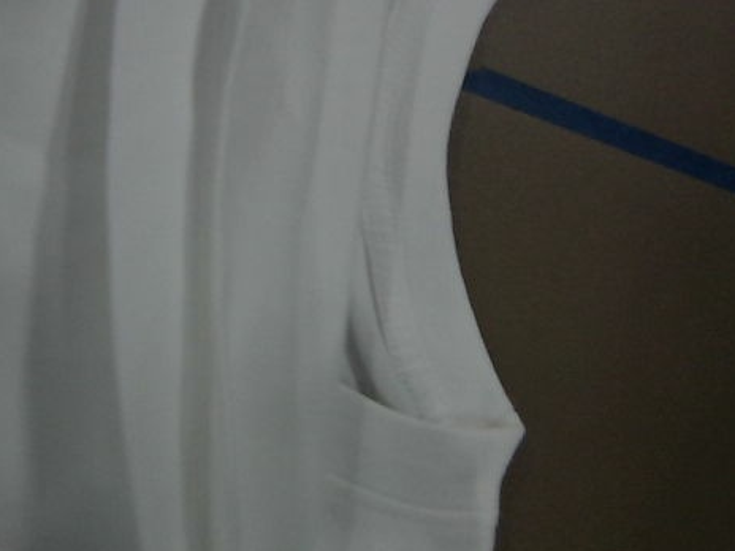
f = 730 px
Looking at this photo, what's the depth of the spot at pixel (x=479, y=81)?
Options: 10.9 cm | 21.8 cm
21.8 cm
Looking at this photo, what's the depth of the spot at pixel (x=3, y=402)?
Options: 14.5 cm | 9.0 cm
14.5 cm
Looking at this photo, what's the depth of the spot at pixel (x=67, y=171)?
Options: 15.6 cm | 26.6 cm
15.6 cm
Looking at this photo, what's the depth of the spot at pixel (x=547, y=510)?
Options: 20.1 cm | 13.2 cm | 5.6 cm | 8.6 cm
20.1 cm
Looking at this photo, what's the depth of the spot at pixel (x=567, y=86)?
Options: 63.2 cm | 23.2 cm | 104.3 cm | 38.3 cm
23.2 cm
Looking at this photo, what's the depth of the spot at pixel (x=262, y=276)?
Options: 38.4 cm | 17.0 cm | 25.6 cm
17.0 cm
